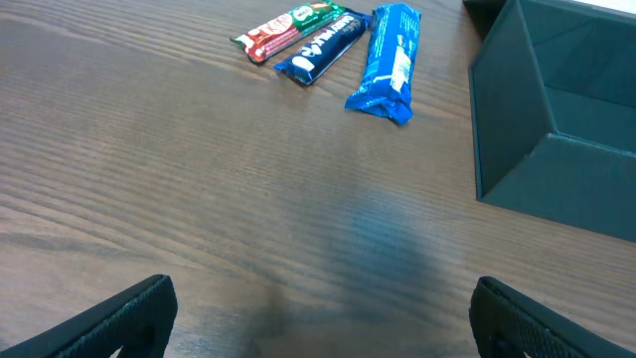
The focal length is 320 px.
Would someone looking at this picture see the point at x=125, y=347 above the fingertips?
No.
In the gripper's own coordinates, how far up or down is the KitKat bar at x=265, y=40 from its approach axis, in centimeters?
Go 5.6 centimeters up.
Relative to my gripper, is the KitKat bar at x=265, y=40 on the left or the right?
Looks like left.
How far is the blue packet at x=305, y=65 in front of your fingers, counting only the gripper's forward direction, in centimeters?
That'd be 23.5 centimeters.
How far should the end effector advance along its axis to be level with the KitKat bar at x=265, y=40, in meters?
Looks like 0.264 meters.
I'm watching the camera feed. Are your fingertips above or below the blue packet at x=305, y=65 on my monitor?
The fingertips appear below the blue packet at x=305, y=65 in the image.
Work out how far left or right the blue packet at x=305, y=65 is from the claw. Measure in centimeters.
My estimate is 1.3 centimeters to the left.
